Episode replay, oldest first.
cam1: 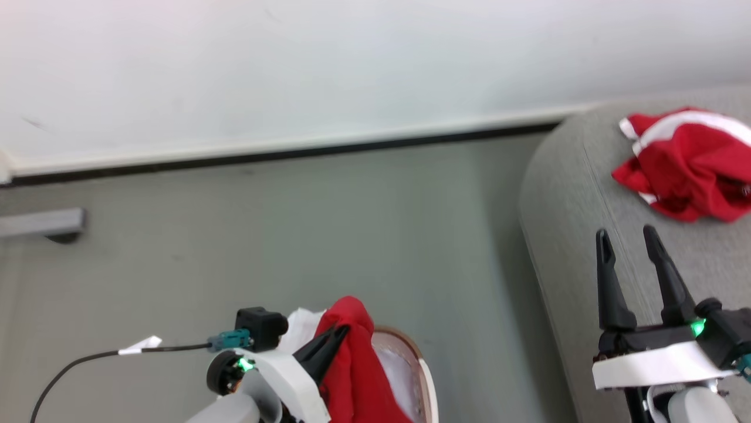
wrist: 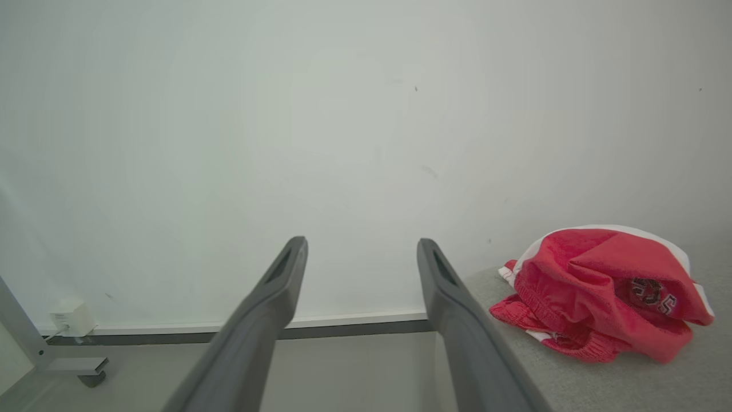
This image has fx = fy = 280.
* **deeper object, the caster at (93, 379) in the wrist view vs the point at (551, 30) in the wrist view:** caster at (93, 379) in the wrist view
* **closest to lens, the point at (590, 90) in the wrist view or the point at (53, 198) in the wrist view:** point at (590, 90) in the wrist view
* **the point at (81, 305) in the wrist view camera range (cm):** 76.9
